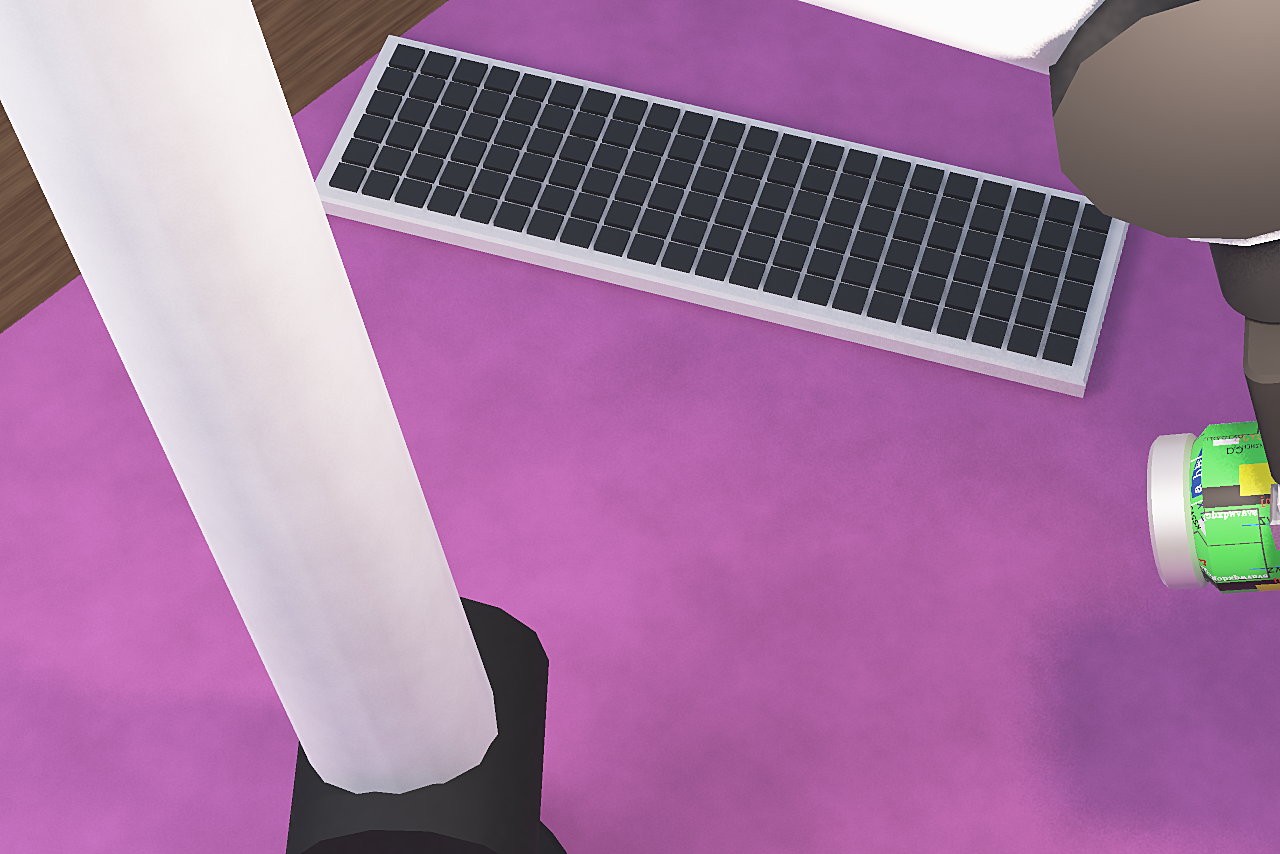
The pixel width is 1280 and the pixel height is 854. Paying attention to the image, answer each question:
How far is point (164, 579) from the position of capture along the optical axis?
4.607 feet

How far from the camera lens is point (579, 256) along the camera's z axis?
1514 mm

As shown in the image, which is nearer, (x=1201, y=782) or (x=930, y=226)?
(x=1201, y=782)

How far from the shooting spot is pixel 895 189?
5.058 ft

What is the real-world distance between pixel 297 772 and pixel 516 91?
553 mm

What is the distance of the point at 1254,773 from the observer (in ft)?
4.41

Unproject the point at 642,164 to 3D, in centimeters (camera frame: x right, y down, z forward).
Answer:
(0.1, -14.5, 155.1)

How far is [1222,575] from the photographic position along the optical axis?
981mm

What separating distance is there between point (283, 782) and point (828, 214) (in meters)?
0.44

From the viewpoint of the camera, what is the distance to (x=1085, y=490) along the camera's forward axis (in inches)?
56.81

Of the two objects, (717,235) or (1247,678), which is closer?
(1247,678)

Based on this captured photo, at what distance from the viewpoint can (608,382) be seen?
1.48 m

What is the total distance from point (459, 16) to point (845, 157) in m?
0.25

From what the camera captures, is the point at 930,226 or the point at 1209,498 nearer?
the point at 1209,498

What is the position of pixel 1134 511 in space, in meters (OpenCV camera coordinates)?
(0.252, 0.043, 1.435)

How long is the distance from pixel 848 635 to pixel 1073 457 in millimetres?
164

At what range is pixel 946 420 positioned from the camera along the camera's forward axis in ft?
4.82
